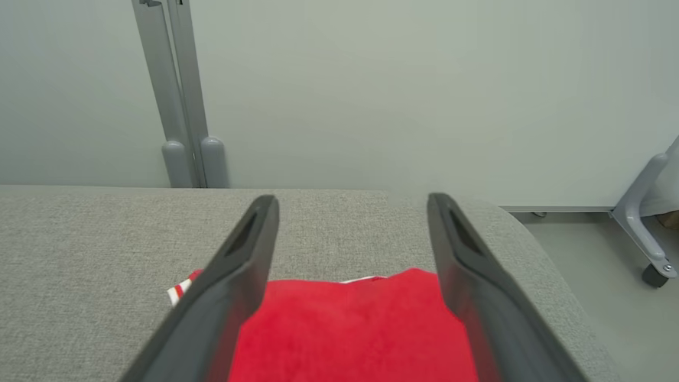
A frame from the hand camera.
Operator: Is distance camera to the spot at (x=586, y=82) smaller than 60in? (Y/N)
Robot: Y
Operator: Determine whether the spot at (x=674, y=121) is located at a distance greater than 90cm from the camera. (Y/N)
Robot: N
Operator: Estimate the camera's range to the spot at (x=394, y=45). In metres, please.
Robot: 0.538m
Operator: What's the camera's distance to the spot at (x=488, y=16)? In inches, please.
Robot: 20.2in
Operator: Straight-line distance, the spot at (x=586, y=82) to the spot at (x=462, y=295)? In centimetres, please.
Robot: 65.0cm
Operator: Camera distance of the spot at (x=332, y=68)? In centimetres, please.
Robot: 55.3cm
